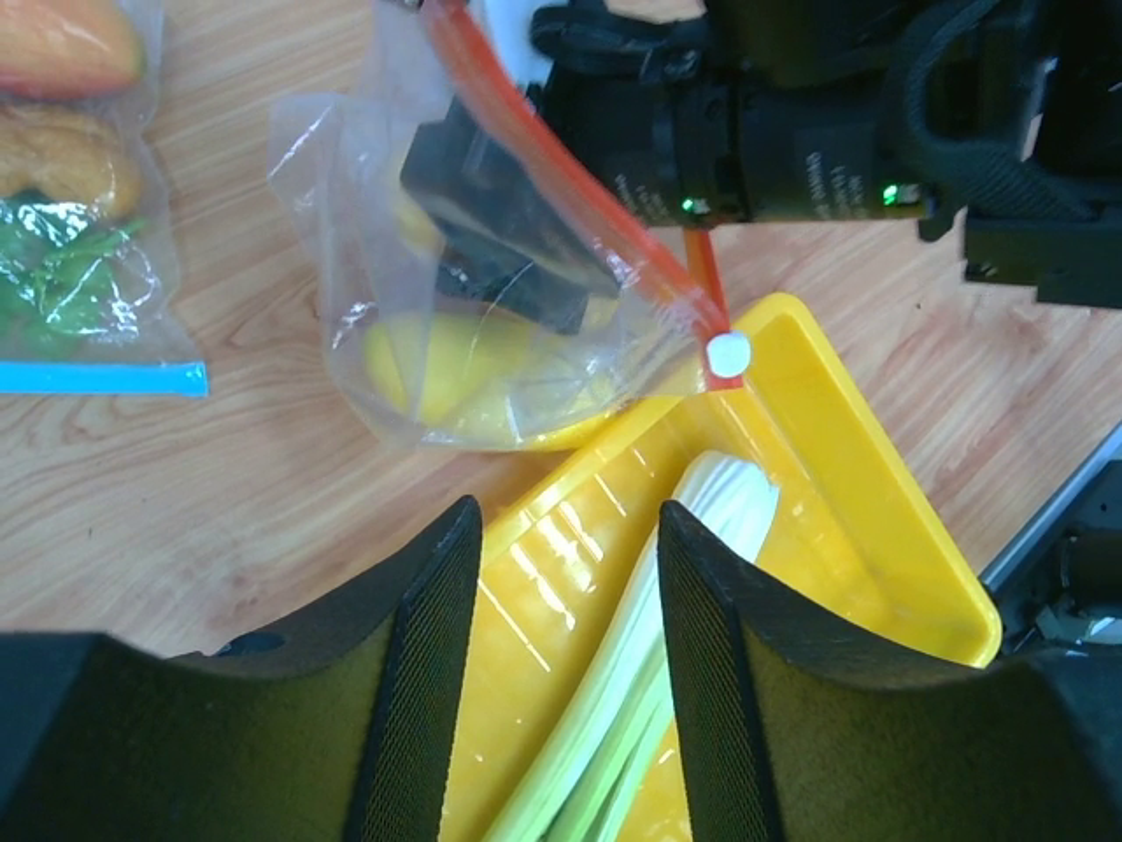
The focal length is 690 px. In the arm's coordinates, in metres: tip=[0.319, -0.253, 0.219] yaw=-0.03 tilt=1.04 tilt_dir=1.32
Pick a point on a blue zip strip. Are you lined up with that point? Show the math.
Blue zip strip: pixel (21, 378)
Spot straight below the gripper: (429, 520)
Offset right in the image ≈ -0.164 m
Offset up in the image ≈ 0.053 m
Image right, in the arm's axes = (cos(yaw), sin(yaw)) = (cos(-0.03), sin(-0.03)) = (1.000, -0.030)
Image up, in the arm's axes = (-sin(yaw), cos(yaw)) = (0.030, 1.000)
Move = offset right × image right + offset up × image up = -0.164 × (1.000, -0.030) + 0.053 × (0.030, 1.000) = (-0.162, 0.058) m
Goal = tip + move = (0.319, -0.253) + (-0.162, 0.058) = (0.157, -0.195) m
Length of the move = √((-0.162)² + 0.058²) = 0.172 m
Lined up (within 0.02 m)? 0.172 ≥ 0.02, so no
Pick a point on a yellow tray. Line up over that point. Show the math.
Yellow tray: pixel (859, 539)
Spot straight below the gripper: (429, 520)
Offset right in the image ≈ 0.266 m
Offset up in the image ≈ -0.010 m
Image right, in the arm's axes = (cos(yaw), sin(yaw)) = (cos(-0.03), sin(-0.03)) = (1.000, -0.030)
Image up, in the arm's axes = (-sin(yaw), cos(yaw)) = (0.030, 1.000)
Move = offset right × image right + offset up × image up = 0.266 × (1.000, -0.030) + (-0.010) × (0.030, 1.000) = (0.266, -0.018) m
Goal = tip + move = (0.319, -0.253) + (0.266, -0.018) = (0.585, -0.271) m
Length of the move = √(0.266² + (-0.018)²) = 0.267 m
Already lined up (within 0.02 m)? 0.267 ≥ 0.02, so no
